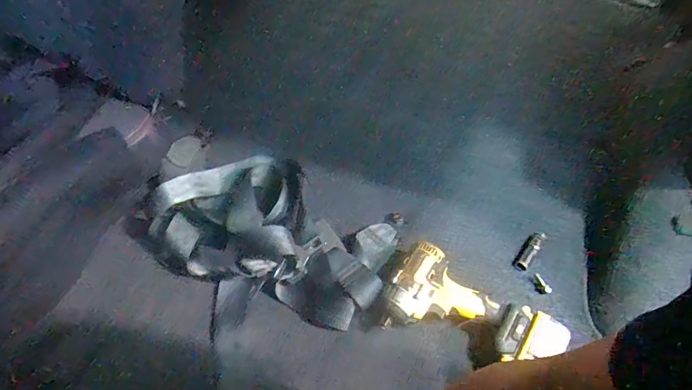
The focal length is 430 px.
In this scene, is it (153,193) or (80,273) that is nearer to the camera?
(80,273)

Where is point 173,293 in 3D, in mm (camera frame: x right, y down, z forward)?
(-252, 144, 630)

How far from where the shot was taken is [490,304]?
0.616 m

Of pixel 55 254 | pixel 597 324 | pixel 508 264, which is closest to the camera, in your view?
pixel 55 254

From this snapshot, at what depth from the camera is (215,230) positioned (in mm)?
669

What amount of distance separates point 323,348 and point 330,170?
300mm

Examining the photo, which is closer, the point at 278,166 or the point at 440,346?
the point at 440,346

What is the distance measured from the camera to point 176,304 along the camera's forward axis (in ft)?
2.047

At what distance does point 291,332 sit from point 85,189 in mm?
353

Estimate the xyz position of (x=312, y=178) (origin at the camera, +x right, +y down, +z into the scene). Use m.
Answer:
(-0.057, -0.028, 0.737)

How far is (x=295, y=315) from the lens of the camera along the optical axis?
62.6cm

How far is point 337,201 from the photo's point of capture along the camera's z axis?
73.0 centimetres

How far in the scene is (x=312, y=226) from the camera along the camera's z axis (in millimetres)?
680

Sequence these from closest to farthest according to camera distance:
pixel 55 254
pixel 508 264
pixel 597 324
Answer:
pixel 55 254, pixel 597 324, pixel 508 264

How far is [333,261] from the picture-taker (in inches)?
25.19

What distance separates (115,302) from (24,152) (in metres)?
0.229

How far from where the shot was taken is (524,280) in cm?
69.5

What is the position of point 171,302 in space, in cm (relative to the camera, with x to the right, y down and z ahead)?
(-25.1, 15.5, 62.3)

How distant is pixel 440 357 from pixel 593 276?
0.276m

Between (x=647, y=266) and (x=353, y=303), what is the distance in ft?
1.401

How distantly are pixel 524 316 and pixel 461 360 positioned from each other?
10.8 cm

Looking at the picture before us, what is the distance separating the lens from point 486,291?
697mm

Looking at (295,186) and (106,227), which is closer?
(106,227)
